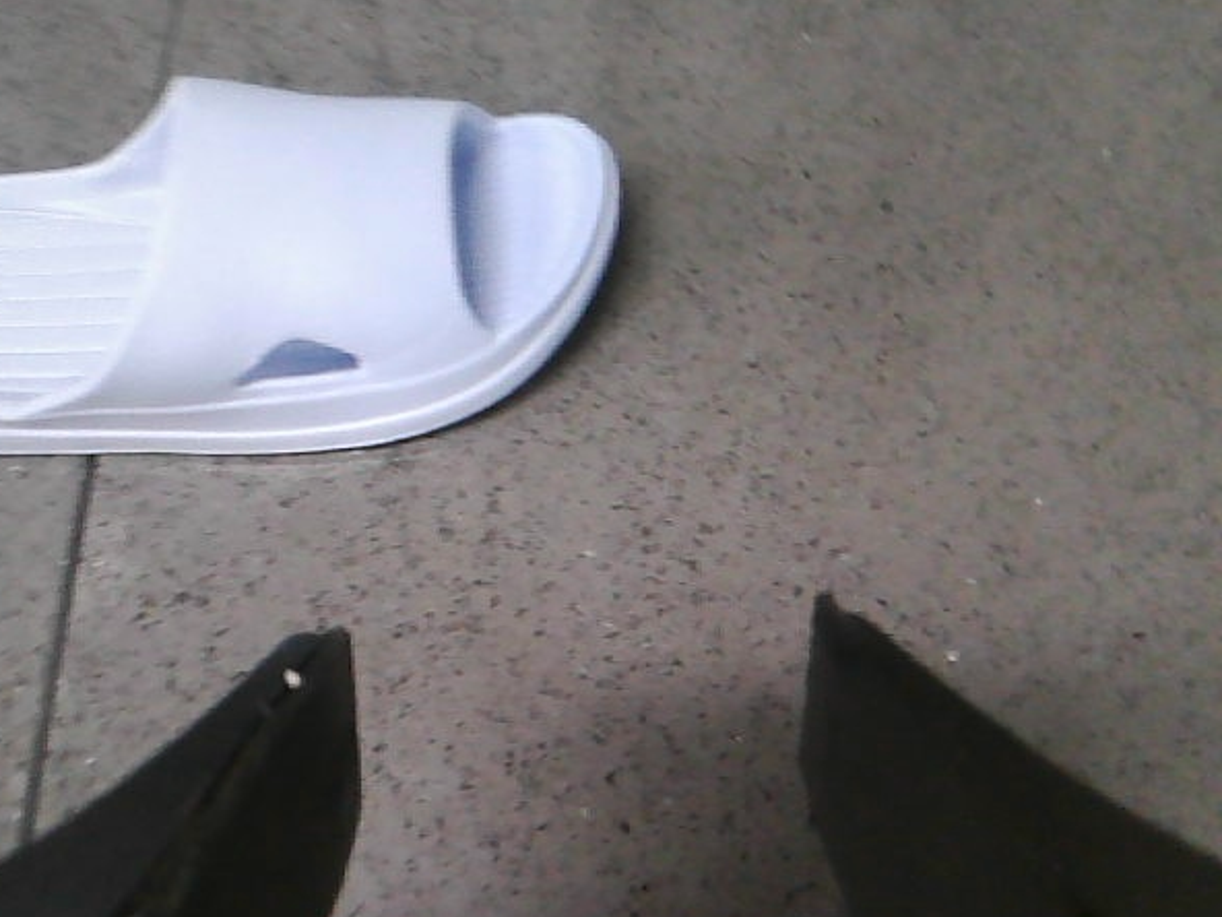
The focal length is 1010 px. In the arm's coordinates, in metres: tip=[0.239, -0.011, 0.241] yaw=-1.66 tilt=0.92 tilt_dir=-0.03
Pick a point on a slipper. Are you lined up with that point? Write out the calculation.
Slipper: pixel (290, 271)
Spot straight below the gripper: (627, 878)
Offset right in the picture: about -0.078 m
Offset up in the picture: about 0.136 m
Picture right, in the arm's axes = (cos(yaw), sin(yaw)) = (cos(-1.66), sin(-1.66)) = (-0.089, -0.996)
Picture up, in the arm's axes = (-sin(yaw), cos(yaw)) = (0.996, -0.089)
Move = offset right * picture right + offset up * picture up = -0.078 * (-0.089, -0.996) + 0.136 * (0.996, -0.089) = (0.142, 0.066) m
Goal = tip + move = (0.239, -0.011) + (0.142, 0.066) = (0.381, 0.055) m
Length of the move = sqrt(0.142^2 + 0.066^2) = 0.157 m
Lined up (within 0.02 m)? 0.157 >= 0.02, so no
